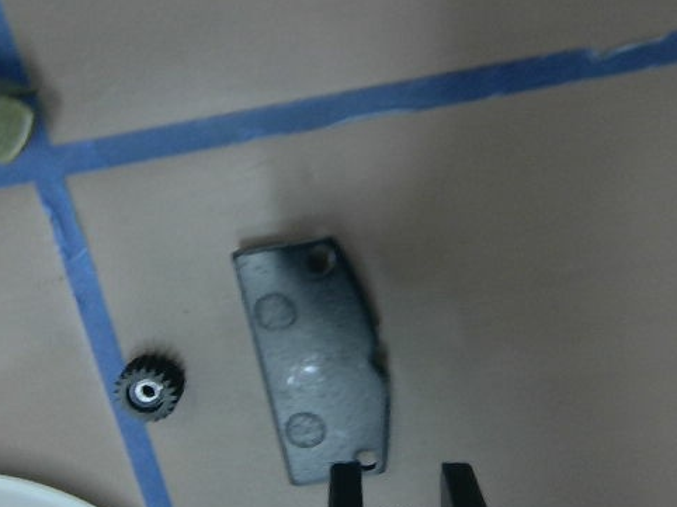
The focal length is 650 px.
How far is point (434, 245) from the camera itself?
0.707ft

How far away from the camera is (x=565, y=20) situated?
195mm

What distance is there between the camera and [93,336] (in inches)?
9.00

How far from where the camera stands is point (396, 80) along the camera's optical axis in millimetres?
202

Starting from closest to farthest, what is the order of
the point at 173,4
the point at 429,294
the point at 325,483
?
1. the point at 173,4
2. the point at 429,294
3. the point at 325,483

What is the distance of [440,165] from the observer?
208 millimetres

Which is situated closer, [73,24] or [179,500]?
[73,24]

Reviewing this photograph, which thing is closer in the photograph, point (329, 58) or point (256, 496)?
point (329, 58)

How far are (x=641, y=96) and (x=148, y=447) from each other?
0.207 meters

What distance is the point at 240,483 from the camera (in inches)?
9.58

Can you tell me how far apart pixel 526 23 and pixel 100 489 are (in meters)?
0.221

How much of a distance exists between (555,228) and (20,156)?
17.5 centimetres

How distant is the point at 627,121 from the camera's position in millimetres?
203

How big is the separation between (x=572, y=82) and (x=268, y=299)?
11.7 centimetres

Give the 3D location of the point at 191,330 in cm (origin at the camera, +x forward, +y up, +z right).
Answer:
(22.7, -2.7, -5.1)

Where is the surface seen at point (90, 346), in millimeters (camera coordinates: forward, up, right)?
(230, -33, -87)

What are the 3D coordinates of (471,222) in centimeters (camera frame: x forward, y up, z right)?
(21.3, 1.0, 4.3)

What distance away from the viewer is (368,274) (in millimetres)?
219

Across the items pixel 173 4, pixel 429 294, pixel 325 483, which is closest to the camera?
pixel 173 4

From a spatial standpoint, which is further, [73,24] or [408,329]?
[408,329]

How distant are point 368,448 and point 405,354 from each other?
36 mm

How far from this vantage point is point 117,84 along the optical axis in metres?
0.205

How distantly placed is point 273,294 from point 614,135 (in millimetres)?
119
